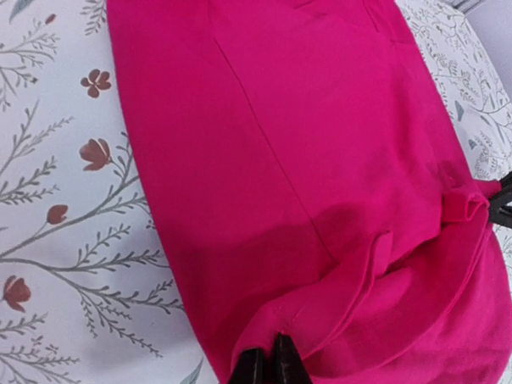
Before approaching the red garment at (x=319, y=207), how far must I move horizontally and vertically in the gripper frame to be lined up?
right 1.0 inches, then up 0.8 inches

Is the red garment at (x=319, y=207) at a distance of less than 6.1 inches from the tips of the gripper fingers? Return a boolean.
true

